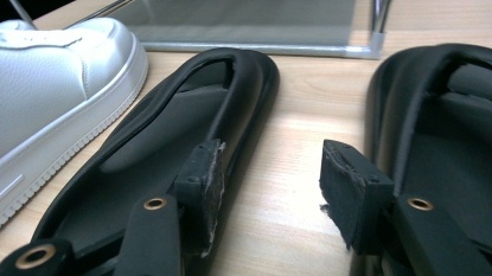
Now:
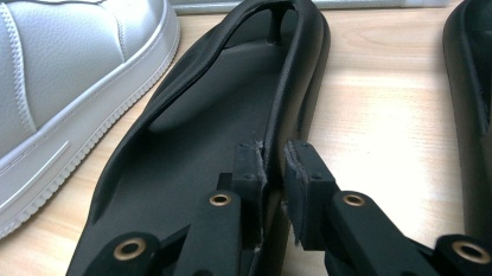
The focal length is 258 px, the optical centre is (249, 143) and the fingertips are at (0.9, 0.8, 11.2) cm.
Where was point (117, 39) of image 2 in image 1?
[81, 79]
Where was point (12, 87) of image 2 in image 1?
out of view
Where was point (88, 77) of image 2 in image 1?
[48, 114]
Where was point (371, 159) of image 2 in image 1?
[296, 198]
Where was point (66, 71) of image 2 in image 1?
[26, 110]
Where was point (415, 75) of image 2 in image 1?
[344, 121]
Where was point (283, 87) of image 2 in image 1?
[216, 127]
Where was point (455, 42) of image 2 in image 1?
[373, 94]
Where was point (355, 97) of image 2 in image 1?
[292, 140]
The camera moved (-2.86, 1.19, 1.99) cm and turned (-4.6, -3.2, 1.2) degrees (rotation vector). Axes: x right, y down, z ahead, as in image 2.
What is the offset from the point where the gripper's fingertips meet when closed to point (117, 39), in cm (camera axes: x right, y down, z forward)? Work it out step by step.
In image 1: (81, 79)
Lens distortion: small
Corrected for the turn = (81, 79) rotated by (4.6, 3.2, -1.2) degrees = (96, 63)
Parallax in y = 63 − 39 = 24 px
Pixels from centre = 63 − 143 = -80 px
Depth = (focal length × move down − pixels from centre × move ahead) ÷ parallax = (258 × 1.19 − (-80) × 1.99) ÷ 24 = (307.02 − (-159.2)) ÷ 24 = 466.22 ÷ 24 = 19.4 cm
Right of the camera = (x − centre x) × depth ÷ focal length = (117 − 249) × 19.4 ÷ 258 = -9.9 cm
Down from the camera = (y − centre y) × depth ÷ focal length = (39 − 143) × 19.4 ÷ 258 = -7.8 cm
From the fingertips = (right, down, depth) − fingertips = (-9.9, -7.8, 19.4) − (0.9, 0.8, 11.2) = (-10.8, -8.6, 8.2) cm
Between the fingers? no
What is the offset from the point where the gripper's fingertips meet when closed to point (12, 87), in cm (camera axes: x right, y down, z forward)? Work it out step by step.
In image 1: out of view, so can't triangulate
Estimated depth ≈ 13.7 cm
Right of the camera = (x − centre x) × depth ÷ focal length = (12 − 249) × 13.7 ÷ 258 = -12.6 cm
Down from the camera = (y − centre y) × depth ÷ focal length = (87 − 143) × 13.7 ÷ 258 = -3.0 cm
From the fingertips = (right, down, depth) − fingertips = (-12.6, -3.0, 13.7) − (0.9, 0.8, 11.2) = (-13.5, -3.8, 2.5) cm
Between the fingers? no
